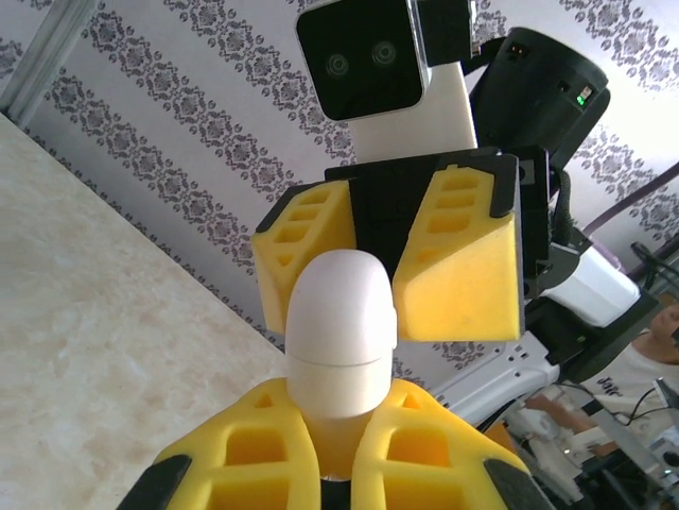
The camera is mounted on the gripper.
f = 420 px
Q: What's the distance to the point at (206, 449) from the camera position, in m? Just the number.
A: 0.065
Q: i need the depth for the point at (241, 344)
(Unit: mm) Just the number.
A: 673
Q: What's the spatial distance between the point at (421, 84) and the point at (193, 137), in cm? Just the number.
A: 66.0
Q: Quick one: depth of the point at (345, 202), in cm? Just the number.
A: 15.1
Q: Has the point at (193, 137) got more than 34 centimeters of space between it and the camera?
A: yes
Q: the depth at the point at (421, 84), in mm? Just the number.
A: 154
